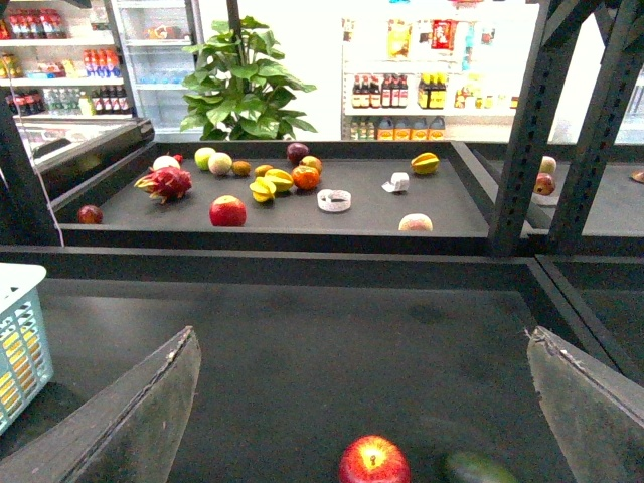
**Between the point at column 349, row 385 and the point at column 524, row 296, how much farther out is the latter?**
That's about 15.7 centimetres.

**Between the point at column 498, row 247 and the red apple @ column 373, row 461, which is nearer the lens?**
The red apple @ column 373, row 461 is closer to the camera.

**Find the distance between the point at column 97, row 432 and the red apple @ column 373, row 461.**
Straight line: 44.3 centimetres.

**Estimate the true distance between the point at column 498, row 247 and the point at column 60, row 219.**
About 104.5 centimetres, straight-line.

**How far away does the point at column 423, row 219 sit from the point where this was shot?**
About 96.1 centimetres.

